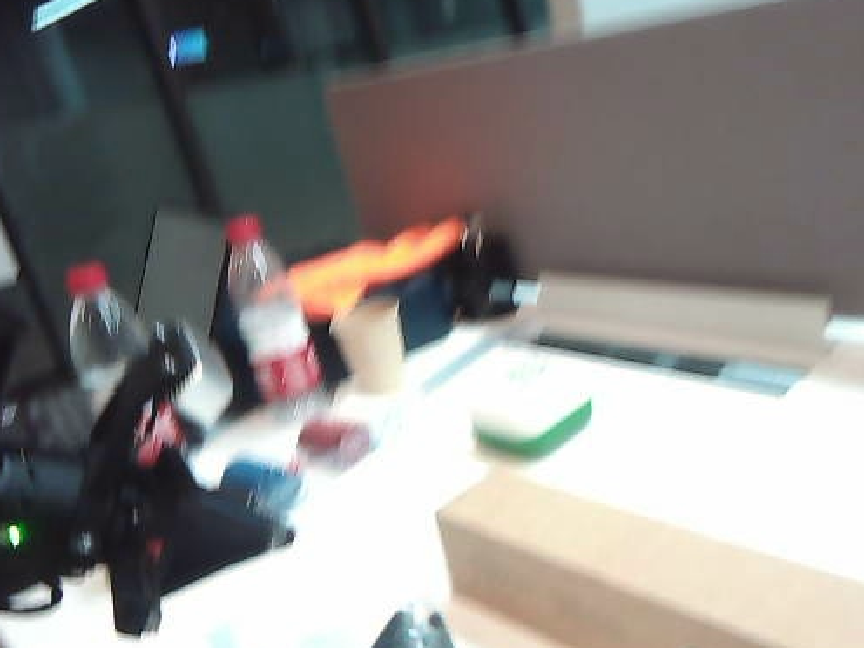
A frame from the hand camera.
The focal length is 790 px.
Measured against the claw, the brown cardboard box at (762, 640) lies right.
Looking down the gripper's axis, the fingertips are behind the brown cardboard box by 6.6 inches.
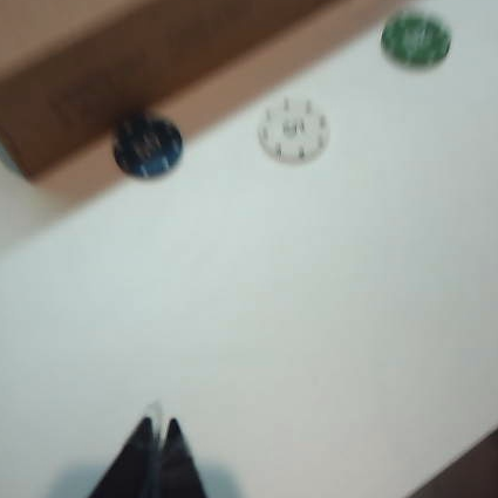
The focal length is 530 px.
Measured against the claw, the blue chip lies left.
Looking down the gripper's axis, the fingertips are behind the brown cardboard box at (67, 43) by 7.1 inches.
